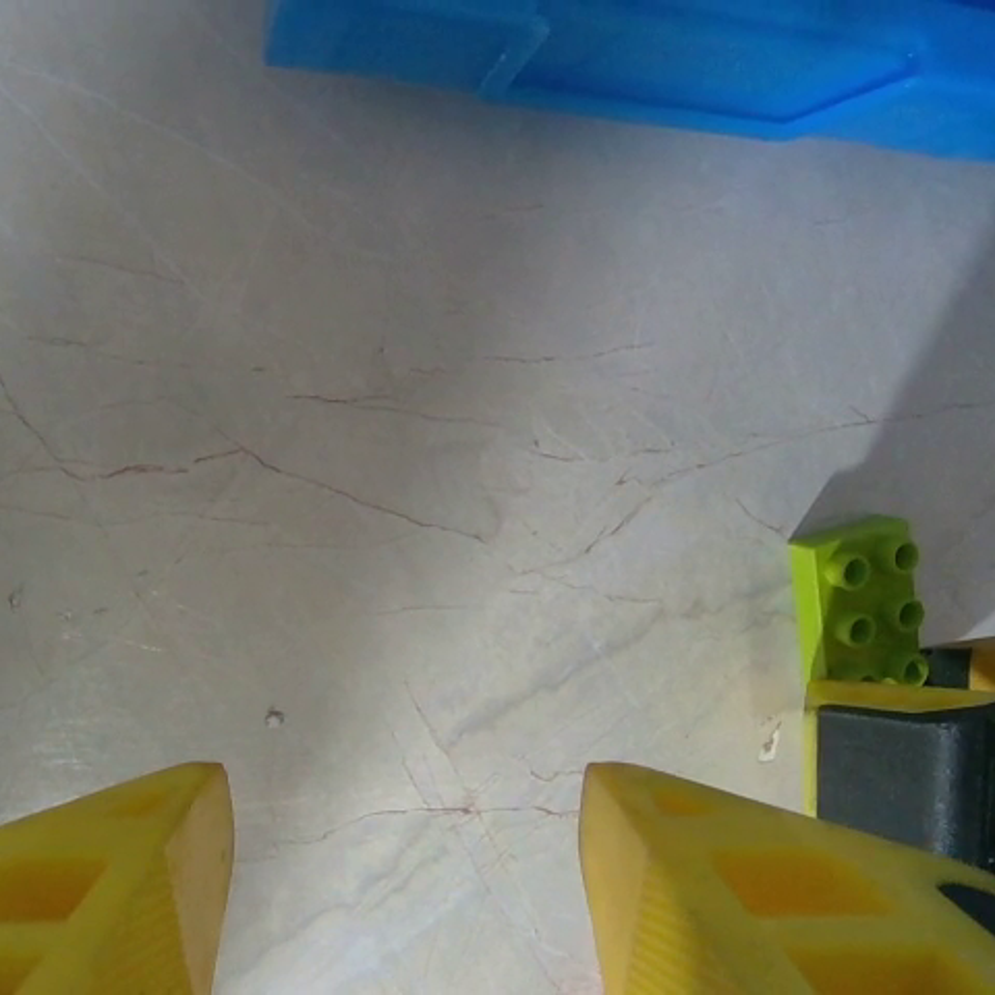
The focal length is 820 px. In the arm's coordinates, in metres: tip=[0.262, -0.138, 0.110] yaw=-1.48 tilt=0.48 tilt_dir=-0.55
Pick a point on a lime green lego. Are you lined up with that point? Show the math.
Lime green lego: at (859, 610)
Where the gripper would land: (277, 629)
Gap right in the image ≈ 0.149 m
Gap up in the image ≈ -0.004 m
Image right, in the arm's axes = (cos(yaw), sin(yaw)) = (cos(-1.48), sin(-1.48)) = (0.091, -0.996)
Image up, in the arm's axes = (-sin(yaw), cos(yaw)) = (0.996, 0.091)
Move = gap right * image right + gap up * image up = 0.149 * (0.091, -0.996) + (-0.004) * (0.996, 0.091) = (0.010, -0.149) m
New position = tip + move = (0.262, -0.138) + (0.010, -0.149) = (0.272, -0.287) m
Distance to move = sqrt(0.010^2 + (-0.149)^2) = 0.149 m
Lined up (within 0.02 m)? 0.149 >= 0.02, so no
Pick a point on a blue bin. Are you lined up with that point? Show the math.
Blue bin: at (942, 77)
Where the gripper would land: (277, 629)
Gap right in the image ≈ 0.117 m
Gap up in the image ≈ 0.109 m
Image right, in the arm's axes = (cos(yaw), sin(yaw)) = (cos(-1.48), sin(-1.48)) = (0.091, -0.996)
Image up, in the arm's axes = (-sin(yaw), cos(yaw)) = (0.996, 0.091)
Move = gap right * image right + gap up * image up = 0.117 * (0.091, -0.996) + 0.109 * (0.996, 0.091) = (0.119, -0.107) m
New position = tip + move = (0.262, -0.138) + (0.119, -0.107) = (0.381, -0.245) m
Distance to move = sqrt(0.119^2 + (-0.107)^2) = 0.160 m
Lined up (within 0.02 m)? 0.160 >= 0.02, so no
